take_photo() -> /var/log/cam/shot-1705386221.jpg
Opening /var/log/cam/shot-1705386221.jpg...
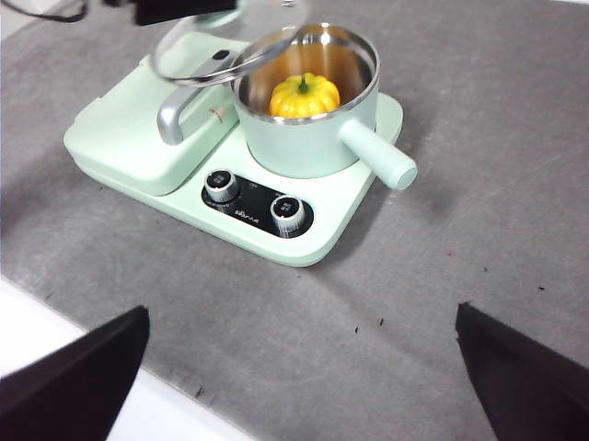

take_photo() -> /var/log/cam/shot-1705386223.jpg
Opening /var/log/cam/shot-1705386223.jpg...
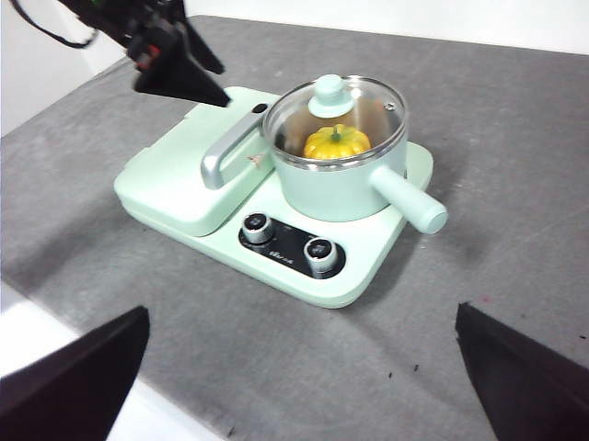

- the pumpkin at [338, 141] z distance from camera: 49.0 centimeters
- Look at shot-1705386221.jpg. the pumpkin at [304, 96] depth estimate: 46.1 centimeters
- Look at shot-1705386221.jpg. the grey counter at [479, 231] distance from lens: 45.9 centimeters
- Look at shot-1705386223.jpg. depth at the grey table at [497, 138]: 60.3 centimeters
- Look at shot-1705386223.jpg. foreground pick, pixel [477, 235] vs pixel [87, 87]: pixel [477, 235]
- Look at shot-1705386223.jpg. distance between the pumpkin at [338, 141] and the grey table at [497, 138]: 26.6 centimeters
